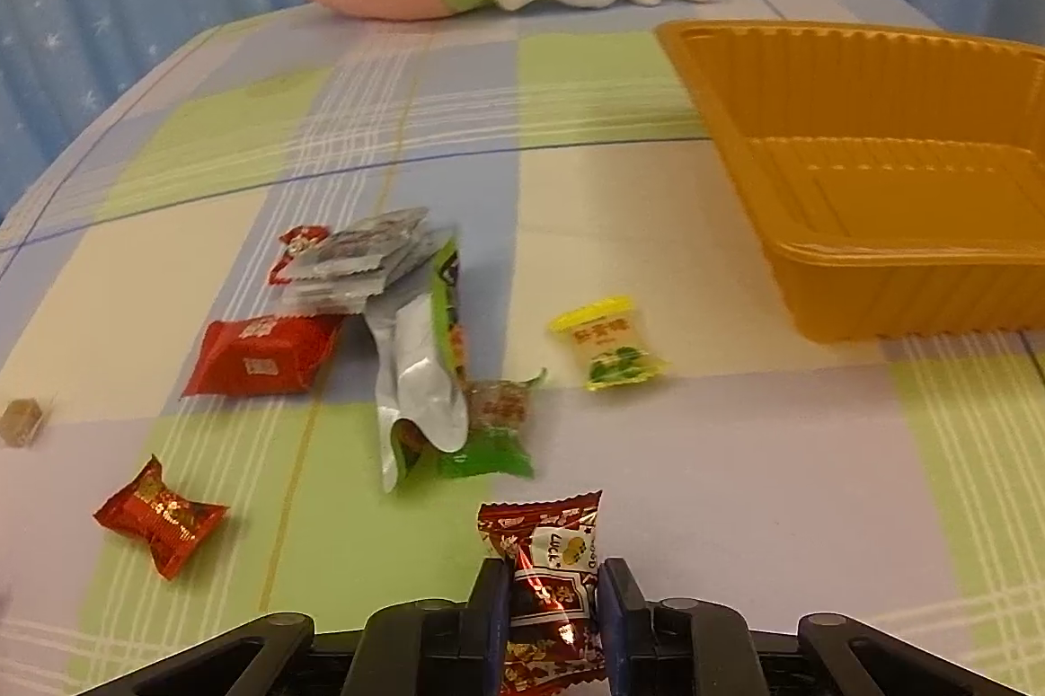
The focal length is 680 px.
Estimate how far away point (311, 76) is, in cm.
46.5
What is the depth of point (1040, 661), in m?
0.16
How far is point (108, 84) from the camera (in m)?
0.74
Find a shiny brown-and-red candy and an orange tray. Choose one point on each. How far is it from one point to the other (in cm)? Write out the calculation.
Shiny brown-and-red candy: pixel (546, 540), depth ≈ 14.3 cm
Orange tray: pixel (921, 183), depth ≈ 30.9 cm
Offset in the image plane ≈ 25.0 cm
Depth offset = 30.9 - 14.3 = 16.6 cm
Distance = √(offset in the image plane² + depth offset²) = √(25.0² + 16.6²) = 30.0 cm
